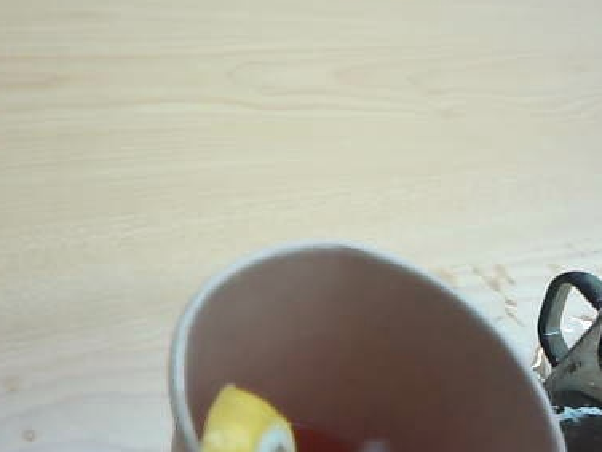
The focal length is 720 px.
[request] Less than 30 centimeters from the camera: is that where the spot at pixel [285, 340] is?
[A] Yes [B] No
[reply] [A] Yes
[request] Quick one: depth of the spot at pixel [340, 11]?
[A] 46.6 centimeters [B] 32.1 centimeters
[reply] [A] 46.6 centimeters
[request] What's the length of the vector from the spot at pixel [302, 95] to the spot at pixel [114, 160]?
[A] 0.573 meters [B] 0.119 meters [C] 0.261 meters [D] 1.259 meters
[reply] [B] 0.119 meters
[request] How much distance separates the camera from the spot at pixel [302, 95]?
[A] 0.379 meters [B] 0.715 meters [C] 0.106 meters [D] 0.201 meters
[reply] [A] 0.379 meters
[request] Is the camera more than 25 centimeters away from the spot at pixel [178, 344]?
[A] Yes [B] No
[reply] [B] No
